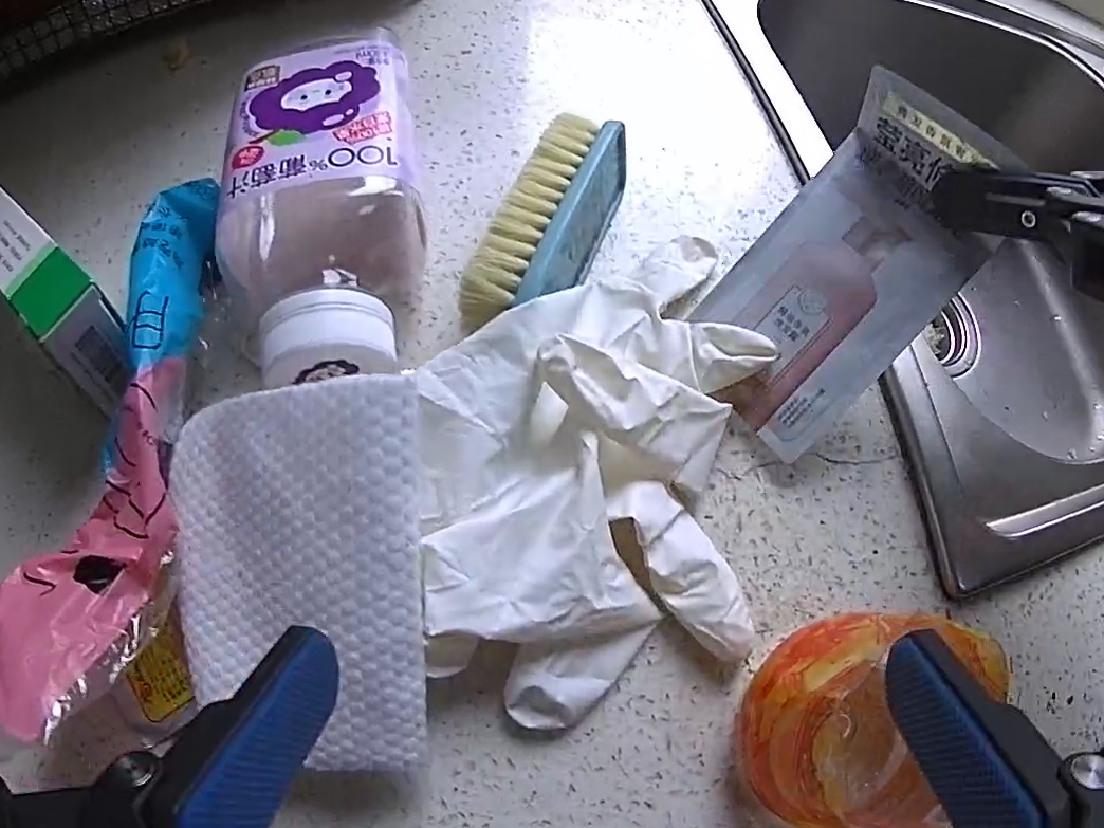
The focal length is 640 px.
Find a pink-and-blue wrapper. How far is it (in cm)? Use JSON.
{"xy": [100, 557], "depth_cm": 12.6}
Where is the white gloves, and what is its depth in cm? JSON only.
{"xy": [565, 452], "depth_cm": 17.2}
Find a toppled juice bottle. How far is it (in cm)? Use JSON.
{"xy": [322, 197], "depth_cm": 15.9}
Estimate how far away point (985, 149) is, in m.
0.157
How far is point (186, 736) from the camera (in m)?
0.073
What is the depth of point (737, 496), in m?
0.201
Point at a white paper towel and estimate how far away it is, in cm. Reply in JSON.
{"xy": [301, 557], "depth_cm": 14.0}
